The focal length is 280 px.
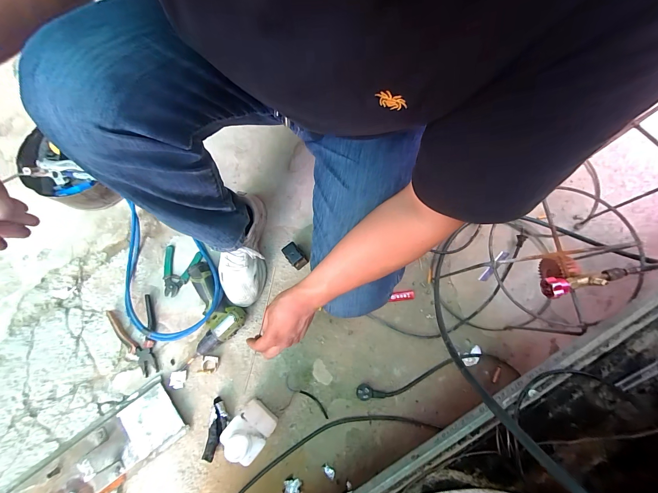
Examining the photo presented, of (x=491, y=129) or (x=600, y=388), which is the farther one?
(x=600, y=388)

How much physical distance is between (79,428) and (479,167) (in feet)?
3.11

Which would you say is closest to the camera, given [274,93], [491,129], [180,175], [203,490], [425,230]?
[491,129]

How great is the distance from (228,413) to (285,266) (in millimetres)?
363

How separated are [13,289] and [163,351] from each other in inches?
15.40

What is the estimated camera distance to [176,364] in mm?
684

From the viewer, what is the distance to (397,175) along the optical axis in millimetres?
449

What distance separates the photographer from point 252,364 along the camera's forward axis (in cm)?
68.6

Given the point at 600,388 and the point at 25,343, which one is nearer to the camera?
the point at 600,388

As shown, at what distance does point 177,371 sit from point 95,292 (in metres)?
0.30

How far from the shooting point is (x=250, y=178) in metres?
0.78

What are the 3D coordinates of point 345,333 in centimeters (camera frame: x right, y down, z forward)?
(4.0, 21.3, 68.9)

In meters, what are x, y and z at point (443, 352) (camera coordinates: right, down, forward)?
(0.266, 0.246, 0.657)

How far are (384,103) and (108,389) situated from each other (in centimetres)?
85.2

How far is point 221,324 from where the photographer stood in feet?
2.15

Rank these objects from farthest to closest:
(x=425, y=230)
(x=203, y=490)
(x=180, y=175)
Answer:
(x=203, y=490), (x=180, y=175), (x=425, y=230)

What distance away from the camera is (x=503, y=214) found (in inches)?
11.02

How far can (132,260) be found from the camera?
0.70 m

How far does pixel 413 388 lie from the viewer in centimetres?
65.2

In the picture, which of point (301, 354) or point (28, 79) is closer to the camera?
point (28, 79)

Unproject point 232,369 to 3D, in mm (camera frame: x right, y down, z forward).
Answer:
(-237, 300, 691)

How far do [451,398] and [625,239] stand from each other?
56.9 centimetres

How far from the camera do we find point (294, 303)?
45.5 centimetres
